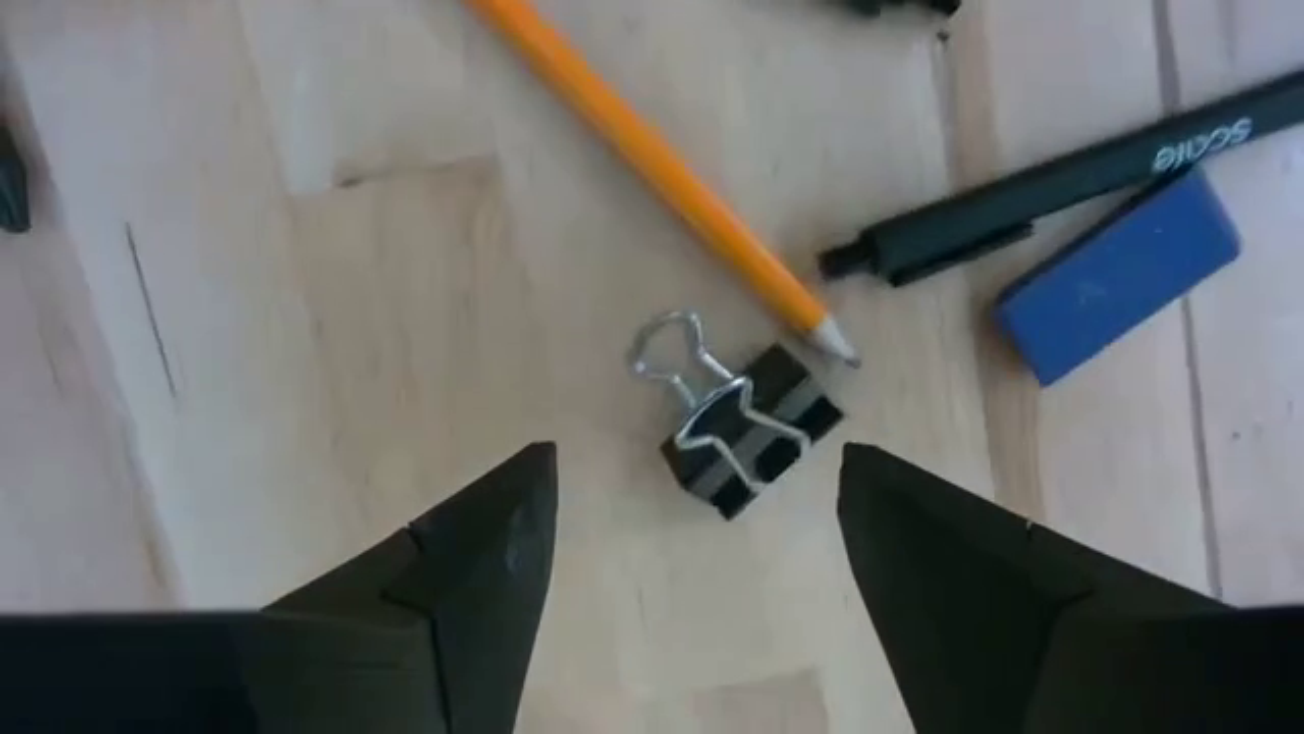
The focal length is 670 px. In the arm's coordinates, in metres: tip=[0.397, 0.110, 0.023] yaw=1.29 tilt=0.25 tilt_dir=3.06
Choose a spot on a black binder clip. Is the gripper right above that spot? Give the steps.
Black binder clip: pixel (744, 433)
Going straight down, the gripper lands at: (707, 449)
Gap right in the picture ≈ 0.007 m
Gap up in the picture ≈ 0.003 m
Picture right, in the arm's axes = (cos(yaw), sin(yaw)) = (cos(1.29), sin(1.29)) = (0.277, 0.961)
Picture up, in the arm's axes = (-sin(yaw), cos(yaw)) = (-0.961, 0.277)
Move = gap right · picture right + gap up · picture up = 0.007 · (0.277, 0.961) + 0.003 · (-0.961, 0.277) = (-0.001, 0.008) m
Goal = tip + move = (0.397, 0.110) + (-0.001, 0.008) = (0.396, 0.118) m
Distance to move = √((-0.001)² + 0.008²) = 0.008 m
Lined up (within 0.02 m)? 0.008 < 0.02, so yes
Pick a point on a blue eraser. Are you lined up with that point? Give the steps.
Blue eraser: pixel (1119, 276)
Going straight down, the gripper lands at: (707, 449)
Gap right in the picture ≈ 0.081 m
Gap up in the picture ≈ 0.035 m
Picture right, in the arm's axes = (cos(yaw), sin(yaw)) = (cos(1.29), sin(1.29)) = (0.277, 0.961)
Picture up, in the arm's axes = (-sin(yaw), cos(yaw)) = (-0.961, 0.277)
Move = gap right · picture right + gap up · picture up = 0.081 · (0.277, 0.961) + 0.035 · (-0.961, 0.277) = (-0.011, 0.088) m
Goal = tip + move = (0.397, 0.110) + (-0.011, 0.088) = (0.386, 0.198) m
Distance to move = √((-0.011)² + 0.088²) = 0.089 m
Lined up (within 0.02 m)? 0.089 ≥ 0.02, so no
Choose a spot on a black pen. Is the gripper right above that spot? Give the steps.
Black pen: pixel (1078, 184)
Going straight down, the gripper lands at: (707, 449)
Gap right in the picture ≈ 0.070 m
Gap up in the picture ≈ 0.052 m
Picture right, in the arm's axes = (cos(yaw), sin(yaw)) = (cos(1.29), sin(1.29)) = (0.277, 0.961)
Picture up, in the arm's axes = (-sin(yaw), cos(yaw)) = (-0.961, 0.277)
Move = gap right · picture right + gap up · picture up = 0.070 · (0.277, 0.961) + 0.052 · (-0.961, 0.277) = (-0.031, 0.082) m
Goal = tip + move = (0.397, 0.110) + (-0.031, 0.082) = (0.366, 0.192) m
Distance to move = √((-0.031)² + 0.082²) = 0.088 m
Lined up (within 0.02 m)? 0.088 ≥ 0.02, so no
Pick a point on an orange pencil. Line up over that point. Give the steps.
Orange pencil: pixel (653, 174)
Going straight down, the gripper lands at: (707, 449)
Gap right in the picture ≈ -0.011 m
Gap up in the picture ≈ 0.054 m
Picture right, in the arm's axes = (cos(yaw), sin(yaw)) = (cos(1.29), sin(1.29)) = (0.277, 0.961)
Picture up, in the arm's axes = (-sin(yaw), cos(yaw)) = (-0.961, 0.277)
Move = gap right · picture right + gap up · picture up = -0.011 · (0.277, 0.961) + 0.054 · (-0.961, 0.277) = (-0.055, 0.004) m
Goal = tip + move = (0.397, 0.110) + (-0.055, 0.004) = (0.342, 0.114) m
Distance to move = √((-0.055)² + 0.004²) = 0.055 m
Lined up already (within 0.02 m)? 0.055 ≥ 0.02, so no
